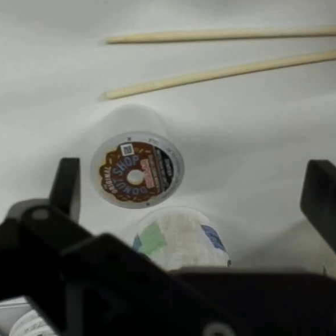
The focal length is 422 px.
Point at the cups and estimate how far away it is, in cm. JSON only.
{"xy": [180, 238], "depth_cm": 26.0}
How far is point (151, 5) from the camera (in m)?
0.224
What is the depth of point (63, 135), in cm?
26.2
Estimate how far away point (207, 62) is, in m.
0.240
